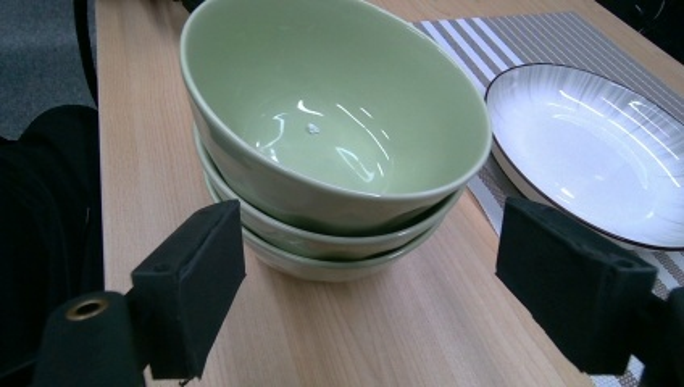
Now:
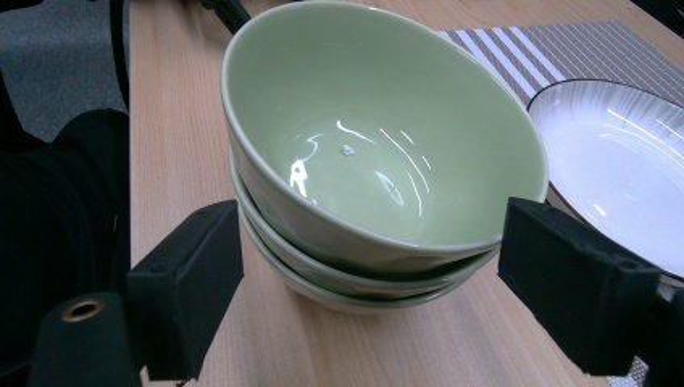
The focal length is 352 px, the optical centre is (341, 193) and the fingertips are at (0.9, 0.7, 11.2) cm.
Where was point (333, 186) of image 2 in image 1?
[301, 161]
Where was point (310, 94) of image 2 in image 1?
[274, 74]
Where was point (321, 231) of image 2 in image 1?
[292, 193]
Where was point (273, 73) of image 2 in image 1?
[236, 52]
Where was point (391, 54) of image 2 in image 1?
[349, 34]
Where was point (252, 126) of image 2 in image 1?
[217, 103]
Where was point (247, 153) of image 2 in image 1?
[215, 127]
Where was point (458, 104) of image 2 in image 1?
[414, 80]
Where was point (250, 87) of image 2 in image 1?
[211, 67]
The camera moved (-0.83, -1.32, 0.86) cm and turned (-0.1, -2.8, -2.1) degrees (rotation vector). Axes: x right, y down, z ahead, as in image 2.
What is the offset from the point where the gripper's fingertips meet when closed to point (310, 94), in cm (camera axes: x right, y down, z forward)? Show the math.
Match in image 1: (274, 74)
Lens distortion: small
Corrected for the turn = (274, 74) rotated by (0.1, 2.8, 2.1) degrees = (296, 72)
Parallax in y = 72 - 94 = -22 px
Pixels from centre = 72 - 193 = -121 px
Depth = (focal length × move down - pixels from centre × move ahead) / parallax = (352 × (-1.32) - (-121) × 0.86) / (-22) = (-464.64 - (-104.06)) / (-22) = -360.58 / (-22) = 16.4 cm
Right of the camera = (x - centre x) × depth / focal length = (310 - 341) × 16.4 / 352 = -1.4 cm
Down from the camera = (y - centre y) × depth / focal length = (94 - 193) × 16.4 / 352 = -4.6 cm
From the fingertips = (right, down, depth) - fingertips = (-1.4, -4.6, 16.4) - (0.9, 0.7, 11.2) = (-2.3, -5.3, 5.2) cm
Between the fingers? no
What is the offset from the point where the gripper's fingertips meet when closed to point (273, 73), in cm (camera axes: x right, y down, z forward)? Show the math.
Match in image 1: (236, 52)
Lens distortion: small
Corrected for the turn = (236, 52) rotated by (0.1, 2.8, 2.1) degrees = (260, 50)
Parallax in y = 50 - 73 = -23 px
Pixels from centre = 50 - 193 = -143 px
Depth = (focal length × move down - pixels from centre × move ahead) / parallax = (352 × (-1.32) - (-143) × 0.86) / (-23) = (-464.64 - (-122.98)) / (-23) = -341.66 / (-23) = 14.9 cm
Right of the camera = (x - centre x) × depth / focal length = (273 - 341) × 14.9 / 352 = -2.9 cm
Down from the camera = (y - centre y) × depth / focal length = (73 - 193) × 14.9 / 352 = -5.1 cm
From the fingertips = (right, down, depth) - fingertips = (-2.9, -5.1, 14.9) - (0.9, 0.7, 11.2) = (-3.8, -5.8, 3.7) cm
Between the fingers? no
